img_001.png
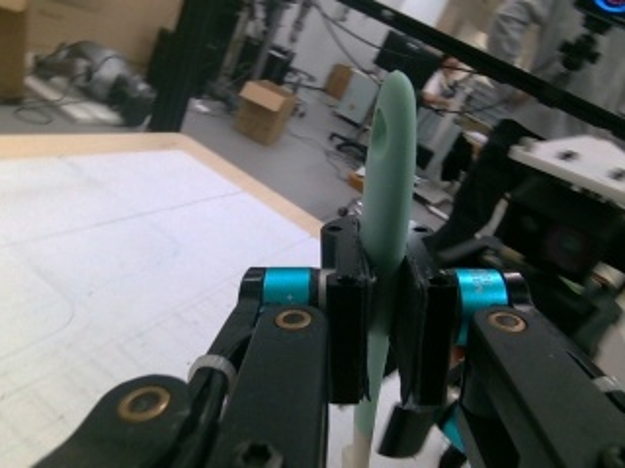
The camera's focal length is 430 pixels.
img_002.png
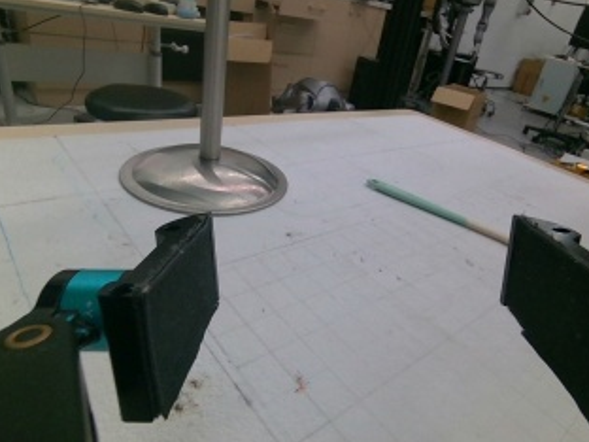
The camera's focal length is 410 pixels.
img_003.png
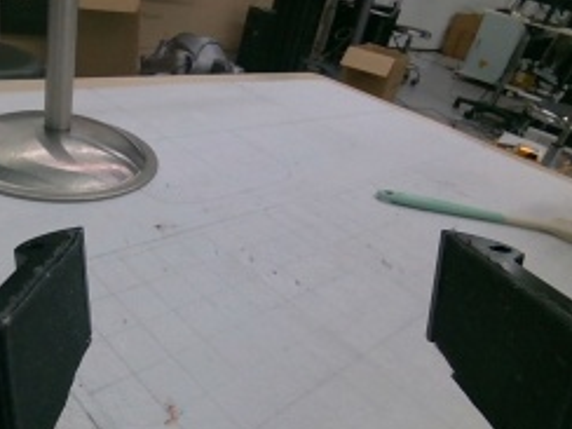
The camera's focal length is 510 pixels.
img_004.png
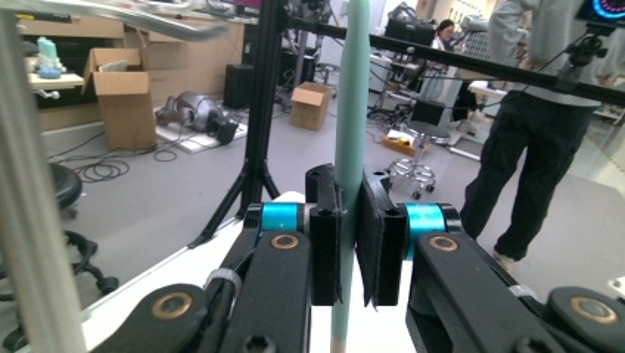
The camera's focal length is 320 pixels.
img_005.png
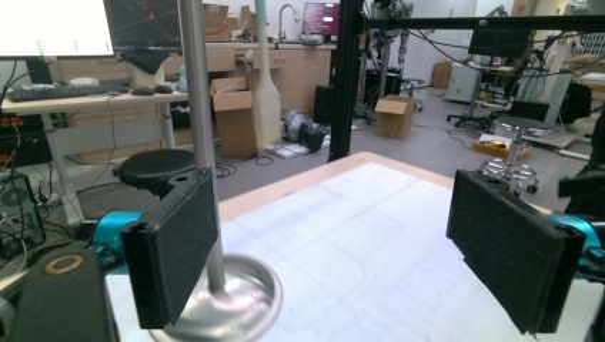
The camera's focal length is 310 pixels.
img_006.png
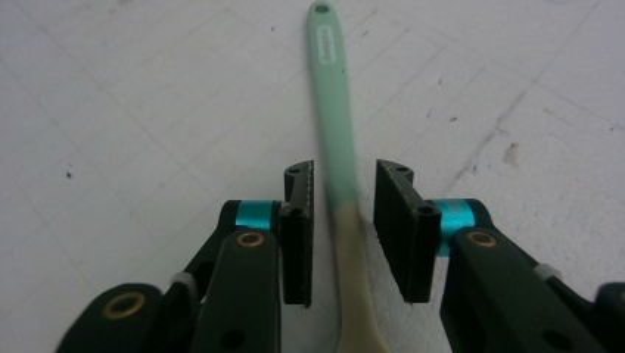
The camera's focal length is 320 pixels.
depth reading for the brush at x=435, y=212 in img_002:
15.4 inches
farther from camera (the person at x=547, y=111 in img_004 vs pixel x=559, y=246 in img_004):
pixel x=559, y=246 in img_004
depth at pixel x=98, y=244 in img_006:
4.3 inches
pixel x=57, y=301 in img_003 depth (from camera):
3.1 inches
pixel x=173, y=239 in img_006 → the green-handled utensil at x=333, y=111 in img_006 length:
3.0 inches
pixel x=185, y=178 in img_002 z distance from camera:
14.3 inches
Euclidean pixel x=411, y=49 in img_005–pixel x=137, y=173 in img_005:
174.5 inches
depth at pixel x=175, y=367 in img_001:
12.3 inches
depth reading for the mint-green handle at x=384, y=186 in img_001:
3.4 inches
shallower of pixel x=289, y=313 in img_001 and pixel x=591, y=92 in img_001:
pixel x=289, y=313 in img_001
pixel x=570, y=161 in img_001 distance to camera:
6.7 inches
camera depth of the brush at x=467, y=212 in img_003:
17.5 inches
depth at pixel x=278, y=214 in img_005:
20.8 inches
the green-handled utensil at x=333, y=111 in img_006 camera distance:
5.0 inches
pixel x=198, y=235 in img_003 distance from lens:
12.1 inches
